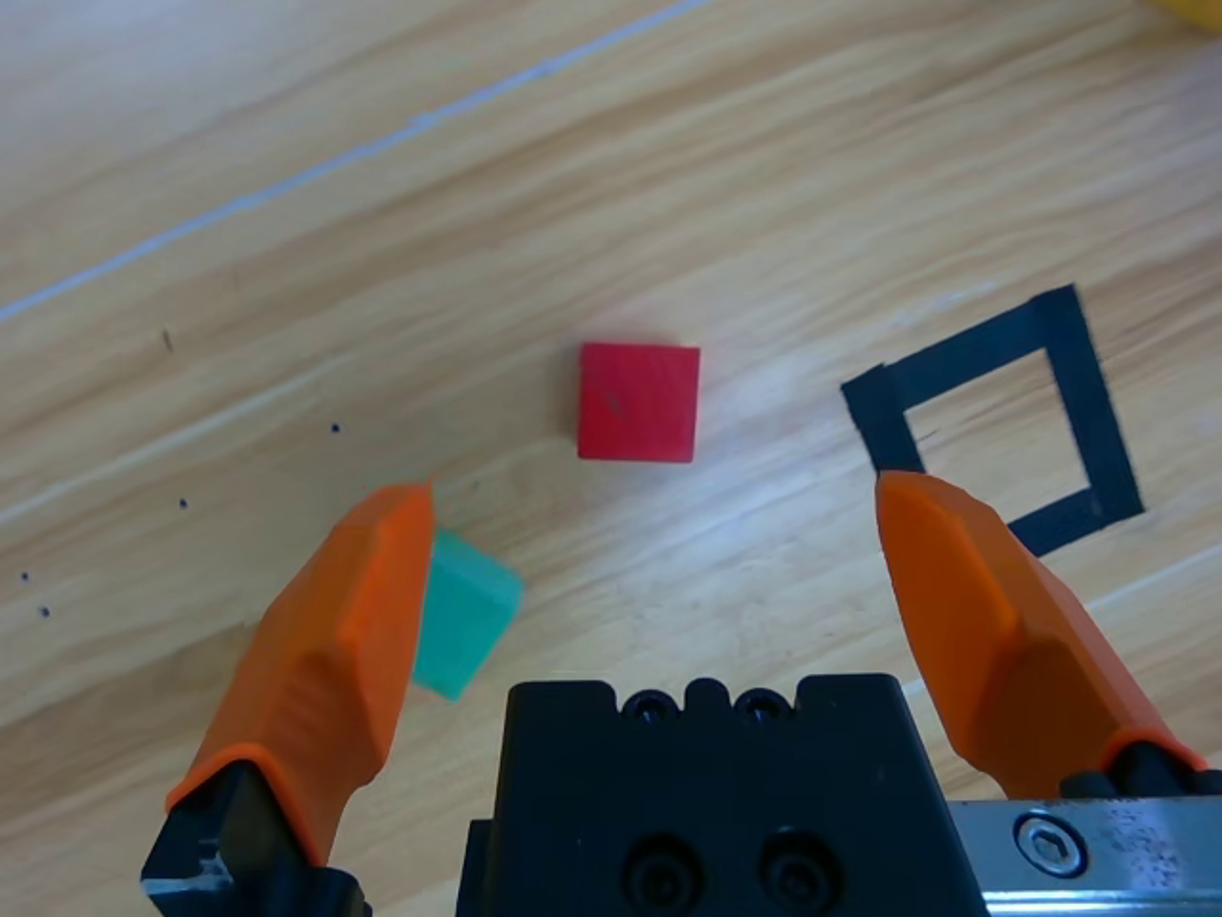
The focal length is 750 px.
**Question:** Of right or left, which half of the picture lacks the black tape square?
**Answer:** left

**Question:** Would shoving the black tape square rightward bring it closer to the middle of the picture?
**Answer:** no

